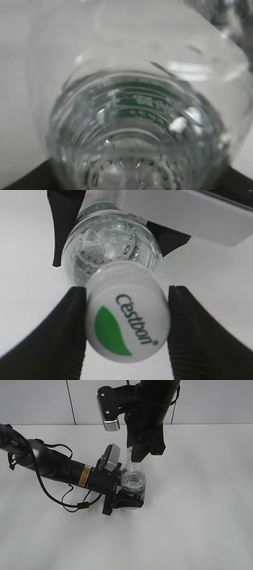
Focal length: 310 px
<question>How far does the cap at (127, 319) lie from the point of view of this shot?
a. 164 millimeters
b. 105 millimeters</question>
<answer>b</answer>
